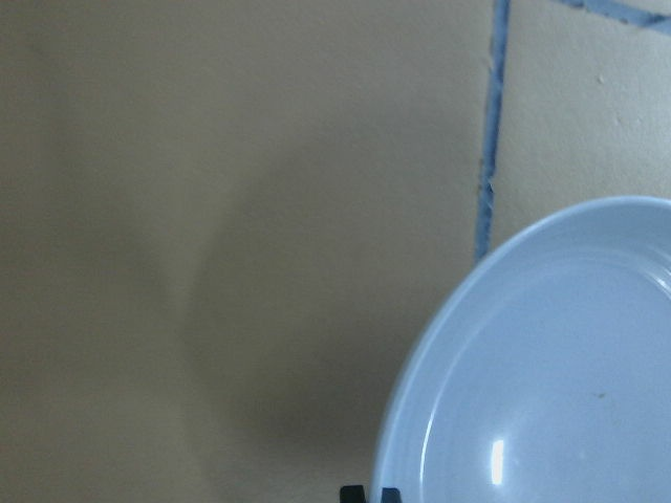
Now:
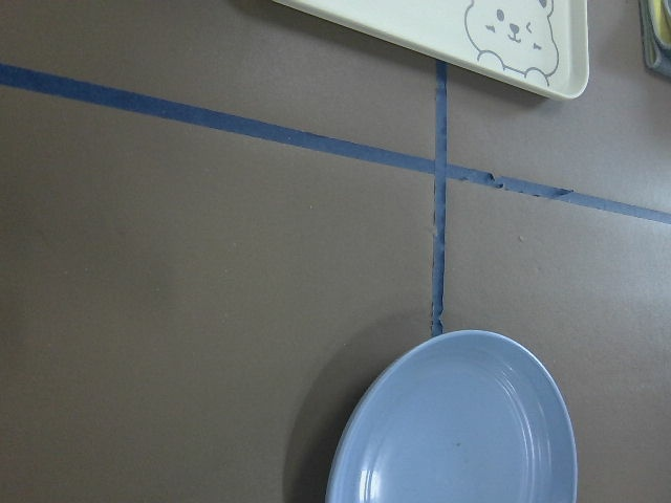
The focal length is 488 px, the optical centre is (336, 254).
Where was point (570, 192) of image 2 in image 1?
[667, 19]
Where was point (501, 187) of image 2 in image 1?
[581, 7]
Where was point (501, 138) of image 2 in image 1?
out of view
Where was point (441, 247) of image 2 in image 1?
[498, 87]
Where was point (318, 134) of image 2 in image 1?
out of view
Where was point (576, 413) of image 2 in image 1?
hidden
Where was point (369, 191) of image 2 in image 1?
out of view
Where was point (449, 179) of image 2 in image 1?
out of view
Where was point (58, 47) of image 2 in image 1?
out of view
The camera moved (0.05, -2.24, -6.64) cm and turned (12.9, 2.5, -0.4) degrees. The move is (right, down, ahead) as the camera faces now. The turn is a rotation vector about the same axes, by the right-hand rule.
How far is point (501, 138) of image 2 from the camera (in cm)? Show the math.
In image 1: out of view, so can't triangulate
Depth by eye ≈ 36.9 cm
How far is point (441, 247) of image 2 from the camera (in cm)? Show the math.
In image 1: (498, 87)
Lens distortion: small
Without the rotation = (498, 87) rotated by (-12.9, -2.5, 0.4) degrees = (468, 205)
Disparity in y = 205 - 247 = -42 px
Pixels from centre = 205 - 254 = -49 px
Depth = (focal length * move down - pixels from centre * move ahead) / disparity = (488 * (-2.24) - (-49) * (-6.64)) / (-42) = (-1093.12 - 325.36) / (-42) = -1418.48 / (-42) = 33.8 cm
